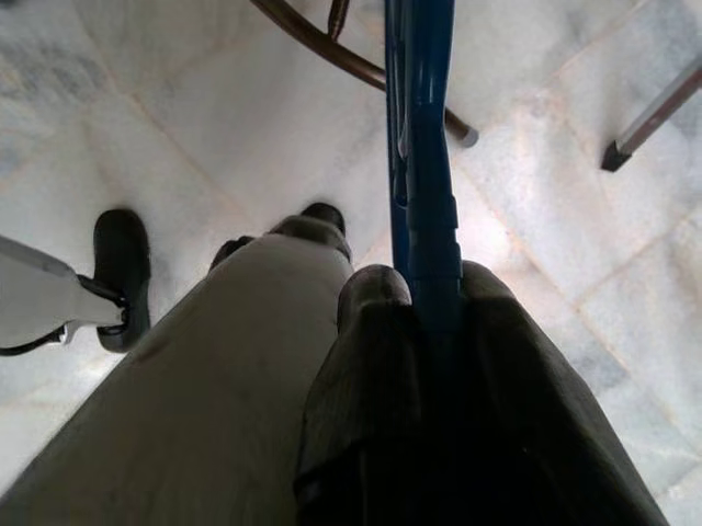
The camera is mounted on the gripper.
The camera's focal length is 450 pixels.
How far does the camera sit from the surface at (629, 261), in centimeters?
61.0

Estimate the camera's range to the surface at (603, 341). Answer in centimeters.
62.3

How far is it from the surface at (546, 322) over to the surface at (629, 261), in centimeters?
14.2

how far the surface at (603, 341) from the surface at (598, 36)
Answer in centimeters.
40.8

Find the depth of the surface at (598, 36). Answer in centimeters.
57.2

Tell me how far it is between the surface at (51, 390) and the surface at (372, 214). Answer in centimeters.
48.1

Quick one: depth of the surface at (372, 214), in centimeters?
57.9

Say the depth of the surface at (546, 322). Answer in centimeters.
61.2

